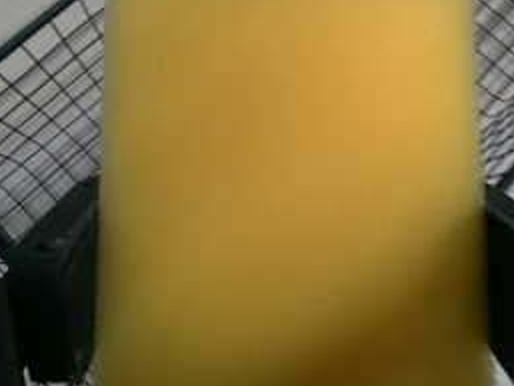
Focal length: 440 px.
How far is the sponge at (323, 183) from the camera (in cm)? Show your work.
Physical size ≈ 6.6 cm
Opposite edges: (101, 183), (481, 183)
Apparent size = 481 − 101 = 380 px
Depth = focal length × physical size / apparent size = 440 × 6.6 / 380 = 7.6 cm
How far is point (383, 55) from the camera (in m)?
0.075
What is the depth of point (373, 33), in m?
0.075
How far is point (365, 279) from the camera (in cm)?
7.3
